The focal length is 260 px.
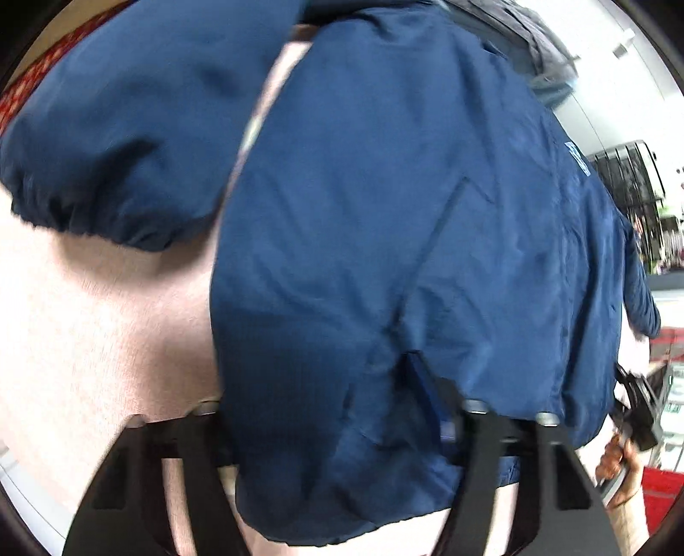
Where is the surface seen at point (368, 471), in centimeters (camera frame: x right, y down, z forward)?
(1.2, 8.3, 9.9)

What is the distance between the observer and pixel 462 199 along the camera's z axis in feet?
0.412

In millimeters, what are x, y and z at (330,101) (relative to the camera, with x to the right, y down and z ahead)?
(-6, -94, 107)

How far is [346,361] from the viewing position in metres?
0.102

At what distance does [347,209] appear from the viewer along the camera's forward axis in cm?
10.9

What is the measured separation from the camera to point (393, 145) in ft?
0.383

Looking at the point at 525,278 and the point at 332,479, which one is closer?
the point at 332,479

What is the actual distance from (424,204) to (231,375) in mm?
115

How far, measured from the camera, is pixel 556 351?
5.58 inches

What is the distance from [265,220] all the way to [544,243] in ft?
0.579

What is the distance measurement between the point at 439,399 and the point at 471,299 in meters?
0.064

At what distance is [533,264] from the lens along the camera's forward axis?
0.140 meters

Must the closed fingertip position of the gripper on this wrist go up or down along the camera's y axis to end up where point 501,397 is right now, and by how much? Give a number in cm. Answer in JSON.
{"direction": "down", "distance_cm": 2.9}

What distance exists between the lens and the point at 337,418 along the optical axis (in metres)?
0.100

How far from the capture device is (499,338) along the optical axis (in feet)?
0.424

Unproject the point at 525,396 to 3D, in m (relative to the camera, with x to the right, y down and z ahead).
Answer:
(0.120, 0.070, 0.131)

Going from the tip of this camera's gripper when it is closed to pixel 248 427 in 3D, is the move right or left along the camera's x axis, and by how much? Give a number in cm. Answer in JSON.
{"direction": "left", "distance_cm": 3.7}

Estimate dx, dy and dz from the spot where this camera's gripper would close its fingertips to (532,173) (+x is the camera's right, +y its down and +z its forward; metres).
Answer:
(0.144, -0.123, 0.016)

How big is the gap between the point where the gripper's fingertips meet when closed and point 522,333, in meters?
0.113

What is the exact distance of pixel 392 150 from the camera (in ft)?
0.382

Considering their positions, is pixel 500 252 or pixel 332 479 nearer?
pixel 332 479

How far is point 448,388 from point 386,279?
5.2 centimetres

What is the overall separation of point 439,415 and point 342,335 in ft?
0.159

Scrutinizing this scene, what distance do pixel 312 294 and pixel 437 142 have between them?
10.9 centimetres
